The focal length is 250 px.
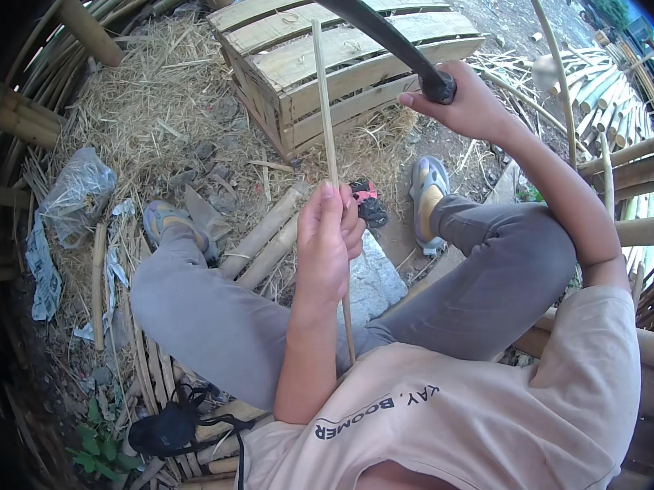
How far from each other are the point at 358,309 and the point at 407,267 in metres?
0.214

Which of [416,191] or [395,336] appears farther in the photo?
[416,191]

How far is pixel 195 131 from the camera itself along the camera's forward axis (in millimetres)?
678

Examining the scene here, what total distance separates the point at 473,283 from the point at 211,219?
25.26 inches

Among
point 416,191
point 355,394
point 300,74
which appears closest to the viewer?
point 355,394

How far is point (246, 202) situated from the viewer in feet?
2.279

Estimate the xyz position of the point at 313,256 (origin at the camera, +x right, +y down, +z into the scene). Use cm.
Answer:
(-1.2, 1.0, 23.1)

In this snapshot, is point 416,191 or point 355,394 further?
point 416,191

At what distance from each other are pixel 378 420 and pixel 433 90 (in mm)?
333

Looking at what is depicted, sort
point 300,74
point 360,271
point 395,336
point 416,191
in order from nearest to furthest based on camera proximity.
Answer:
1. point 300,74
2. point 395,336
3. point 360,271
4. point 416,191

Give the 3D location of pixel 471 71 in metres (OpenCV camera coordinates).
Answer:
(0.143, -0.180, 0.178)

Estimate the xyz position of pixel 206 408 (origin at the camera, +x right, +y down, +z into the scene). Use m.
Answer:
(-0.389, 0.512, 0.603)

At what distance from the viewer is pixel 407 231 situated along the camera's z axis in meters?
0.699

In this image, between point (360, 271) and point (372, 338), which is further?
point (360, 271)

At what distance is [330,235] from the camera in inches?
8.92

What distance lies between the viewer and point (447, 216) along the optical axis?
1.660ft

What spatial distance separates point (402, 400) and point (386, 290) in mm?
373

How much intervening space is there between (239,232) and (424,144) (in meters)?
0.646

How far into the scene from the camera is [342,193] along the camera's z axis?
0.811 feet

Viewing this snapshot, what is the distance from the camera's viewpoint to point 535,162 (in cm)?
18.5

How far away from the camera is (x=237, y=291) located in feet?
1.053

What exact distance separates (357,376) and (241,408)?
457 millimetres

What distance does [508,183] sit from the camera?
718mm
